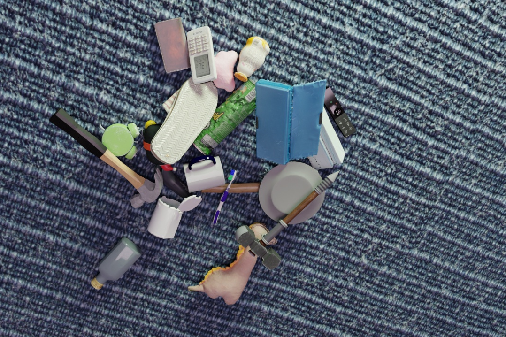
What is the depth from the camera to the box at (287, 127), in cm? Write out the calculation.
Edges: (283, 83), (283, 164)
Actual span parallel to the image plane ≈ 20.2 cm
Span in the image = 164 − 83 = 81 px
Focal length ≈ 430 px
Distance = focal length × actual span ÷ span in the image = 430 × 20.2 ÷ 81 = 107.2 cm
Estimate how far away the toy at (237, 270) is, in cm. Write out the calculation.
Edges: (193, 291), (262, 223)
Actual span parallel to the image plane ≈ 27.6 cm
Span in the image = √((262 − 193)² + (291 − 223)²) = 97 px
Distance = focal length × actual span ÷ span in the image = 430 × 27.6 ÷ 97 = 122.4 cm
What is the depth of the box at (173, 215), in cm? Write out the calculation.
Edges: (195, 195), (162, 238)
Actual span parallel to the image plane ≈ 14.7 cm
Span in the image = √((195 − 162)² + (238 − 195)²) = 54 px
Distance = focal length × actual span ÷ span in the image = 430 × 14.7 ÷ 54 = 117.1 cm
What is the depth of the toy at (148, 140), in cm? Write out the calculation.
Edges: (149, 120), (164, 170)
Actual span parallel to the image plane ≈ 13.3 cm
Span in the image = √((164 − 149)² + (170 − 120)²) = 52 px
Distance = focal length × actual span ÷ span in the image = 430 × 13.3 ÷ 52 = 110.0 cm
